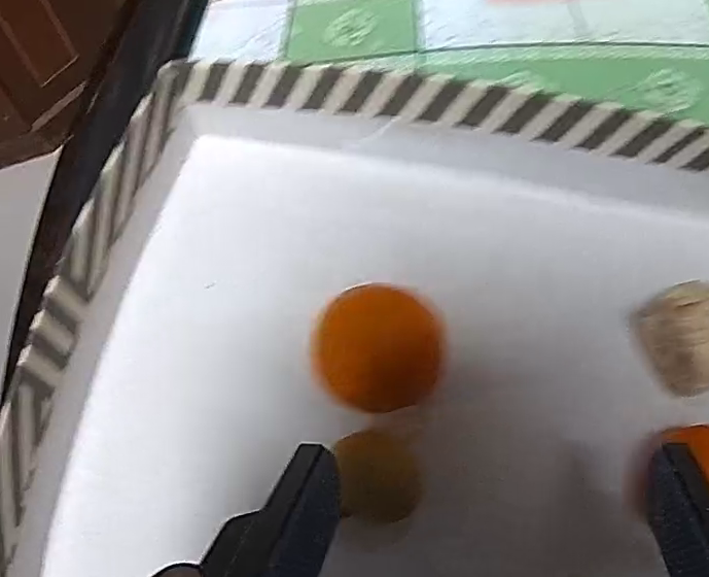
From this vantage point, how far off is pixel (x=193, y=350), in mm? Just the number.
188
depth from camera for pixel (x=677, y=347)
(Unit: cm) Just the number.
15.0
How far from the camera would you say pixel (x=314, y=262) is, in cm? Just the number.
19.7
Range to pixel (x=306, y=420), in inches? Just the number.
6.8
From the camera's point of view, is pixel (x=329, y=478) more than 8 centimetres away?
yes
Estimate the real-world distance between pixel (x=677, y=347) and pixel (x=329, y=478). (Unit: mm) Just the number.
97
